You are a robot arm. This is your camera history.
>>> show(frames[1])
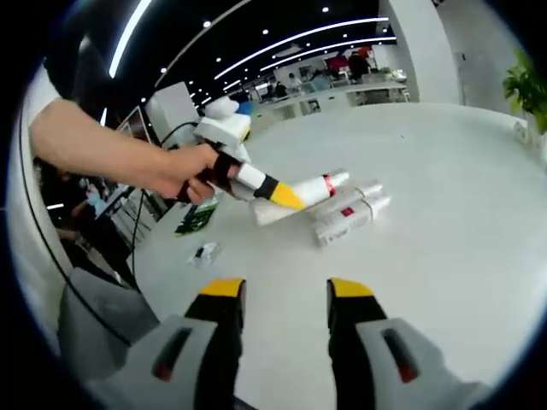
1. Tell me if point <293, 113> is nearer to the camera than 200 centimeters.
no
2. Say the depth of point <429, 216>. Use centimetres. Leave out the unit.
18.9
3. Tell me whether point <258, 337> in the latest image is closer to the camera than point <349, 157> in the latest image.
yes
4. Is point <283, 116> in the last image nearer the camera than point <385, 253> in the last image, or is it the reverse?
point <385, 253> in the last image
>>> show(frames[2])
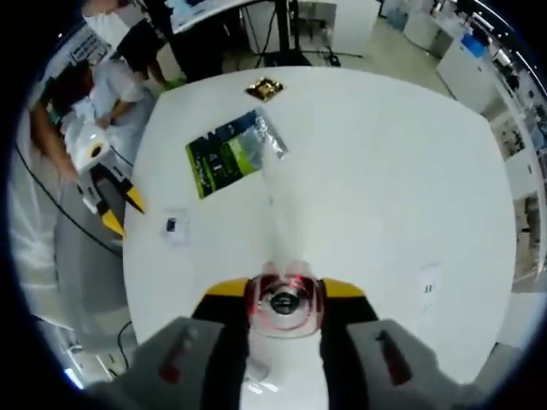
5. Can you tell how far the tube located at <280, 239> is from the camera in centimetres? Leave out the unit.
24.5
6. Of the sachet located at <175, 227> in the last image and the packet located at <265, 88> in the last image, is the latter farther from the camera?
yes
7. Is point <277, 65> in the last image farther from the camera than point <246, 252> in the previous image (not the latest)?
yes
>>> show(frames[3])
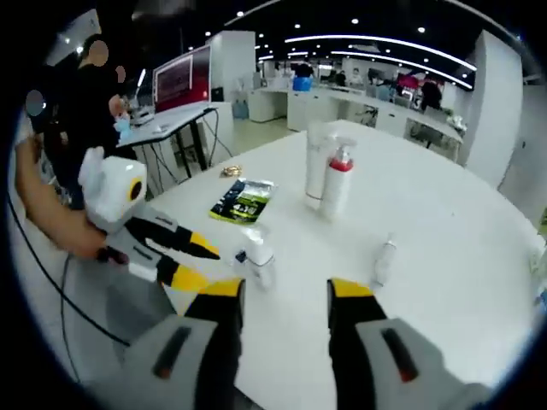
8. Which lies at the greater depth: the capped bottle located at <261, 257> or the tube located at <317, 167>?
tube
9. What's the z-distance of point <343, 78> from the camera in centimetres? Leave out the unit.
435.9
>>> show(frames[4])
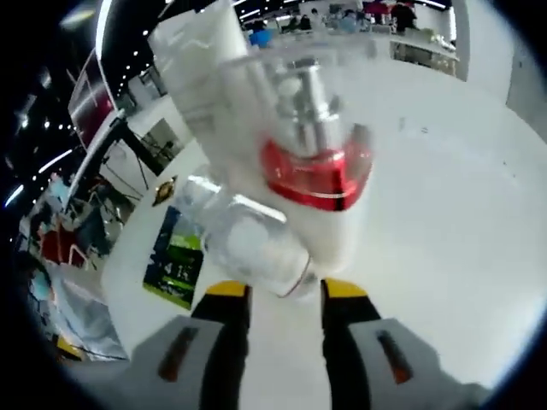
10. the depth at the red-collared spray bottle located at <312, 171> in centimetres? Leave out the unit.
5.3
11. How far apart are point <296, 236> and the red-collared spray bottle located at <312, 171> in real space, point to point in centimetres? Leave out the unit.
3.7
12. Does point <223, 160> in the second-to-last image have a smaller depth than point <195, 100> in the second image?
no
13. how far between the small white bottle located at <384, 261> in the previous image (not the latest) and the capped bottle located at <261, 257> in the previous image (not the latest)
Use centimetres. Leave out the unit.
22.7
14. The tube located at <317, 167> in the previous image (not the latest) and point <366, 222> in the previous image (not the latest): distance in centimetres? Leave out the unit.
16.1
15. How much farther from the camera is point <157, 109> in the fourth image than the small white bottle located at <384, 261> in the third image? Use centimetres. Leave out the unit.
94.4
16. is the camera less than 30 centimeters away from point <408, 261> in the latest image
yes
